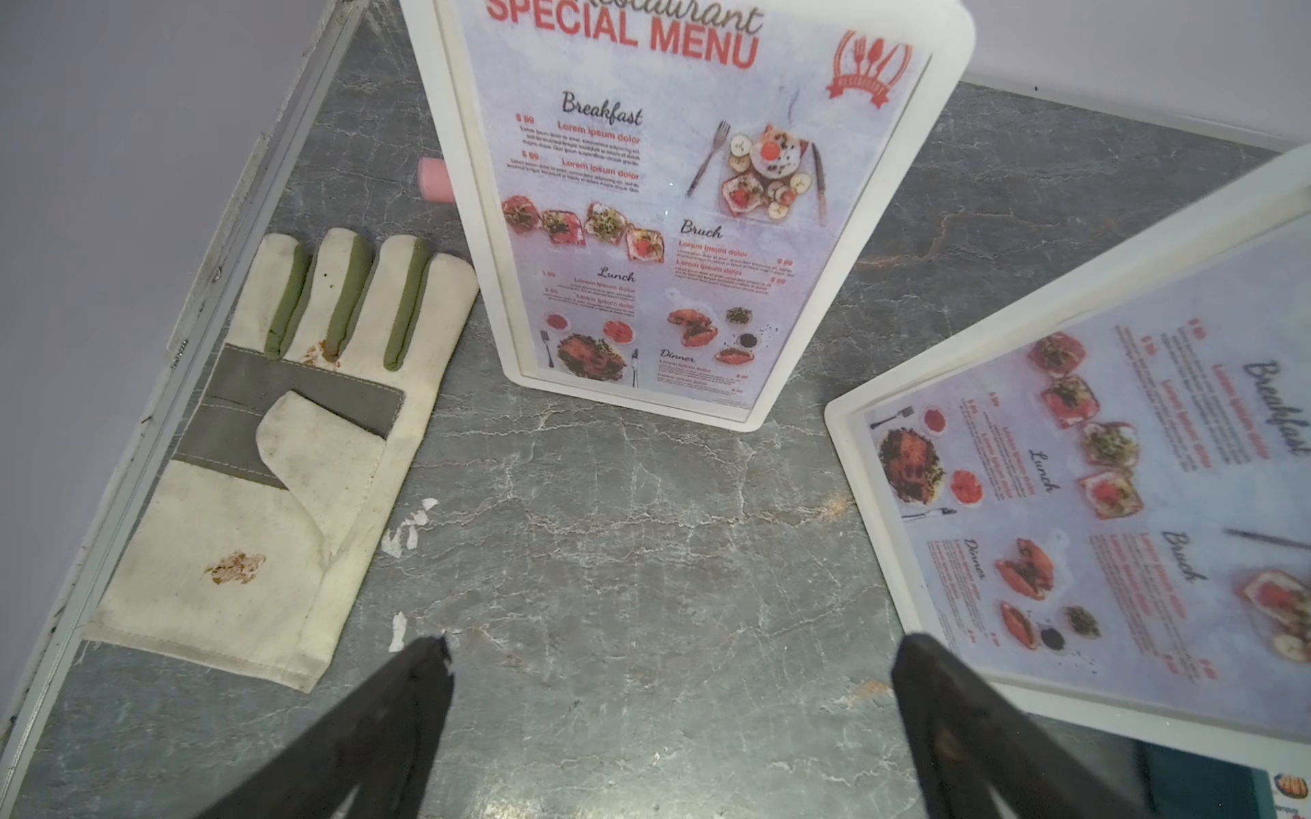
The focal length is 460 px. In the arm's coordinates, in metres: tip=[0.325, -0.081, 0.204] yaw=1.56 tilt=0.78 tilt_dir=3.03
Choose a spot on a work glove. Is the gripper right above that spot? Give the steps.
Work glove: pixel (285, 438)
Where the gripper would land: (629, 594)
Error right in the picture ≈ -0.211 m
Error up in the picture ≈ 0.086 m
Picture right, in the arm's axes = (cos(yaw), sin(yaw)) = (cos(1.56), sin(1.56)) = (0.011, 1.000)
Picture up, in the arm's axes = (-sin(yaw), cos(yaw)) = (-1.000, 0.011)
Move = error right × picture right + error up × picture up = -0.211 × (0.011, 1.000) + 0.086 × (-1.000, 0.011) = (-0.088, -0.210) m
New position = tip + move = (0.325, -0.081) + (-0.088, -0.210) = (0.237, -0.291) m
Length of the move = √((-0.088)² + (-0.210)²) = 0.228 m
Lined up (within 0.02 m)? 0.228 ≥ 0.02, so no
